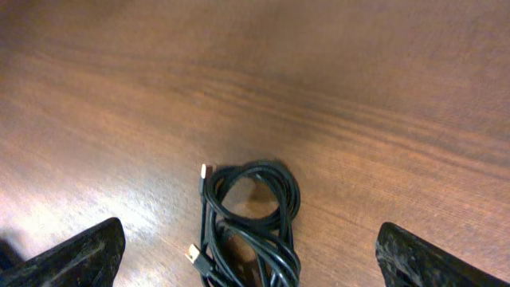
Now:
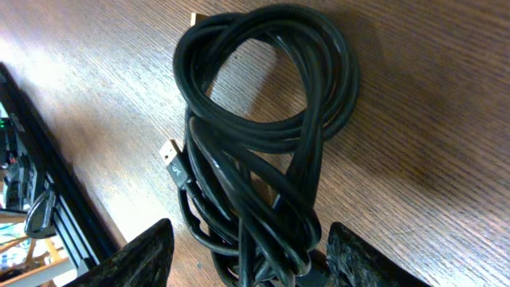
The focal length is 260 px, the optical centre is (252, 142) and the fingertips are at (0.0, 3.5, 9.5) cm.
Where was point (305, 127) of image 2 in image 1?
[282, 215]
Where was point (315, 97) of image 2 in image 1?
[282, 201]
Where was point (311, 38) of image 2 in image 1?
[274, 175]
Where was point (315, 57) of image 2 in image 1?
[277, 183]
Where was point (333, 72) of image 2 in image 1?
[286, 189]
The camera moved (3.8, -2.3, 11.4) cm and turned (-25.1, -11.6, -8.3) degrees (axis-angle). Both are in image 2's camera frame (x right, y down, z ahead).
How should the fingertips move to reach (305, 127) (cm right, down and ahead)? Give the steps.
Same point in image 1: (282, 215)
Lens distortion: small, but there's too little parallax to triangulate reliably
Depth by eye ≈ 9.8 cm
Right of the camera = (x - centre x) * depth / focal length = (305 - 252) * 9.8 / 260 = 2.0 cm
Down from the camera = (y - centre y) * depth / focal length = (127 - 142) * 9.8 / 260 = -0.6 cm
From the fingertips = (right, down, depth) - fingertips = (2.0, -0.6, 9.8) - (0.0, 3.5, 9.5) = (2.0, -4.1, 0.3) cm
If I closed now, would that point be between the fingertips? no
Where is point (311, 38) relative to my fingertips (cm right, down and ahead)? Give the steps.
Same point in image 1: (274, 175)
Lens distortion: small, but there's too little parallax to triangulate reliably
Depth by eye ≈ 11.8 cm
Right of the camera = (x - centre x) * depth / focal length = (311 - 252) * 11.8 / 260 = 2.7 cm
Down from the camera = (y - centre y) * depth / focal length = (38 - 142) * 11.8 / 260 = -4.7 cm
From the fingertips = (right, down, depth) - fingertips = (2.7, -4.7, 11.8) - (0.0, 3.5, 9.5) = (2.7, -8.2, 2.3) cm
If I closed now, would that point be between the fingertips? no
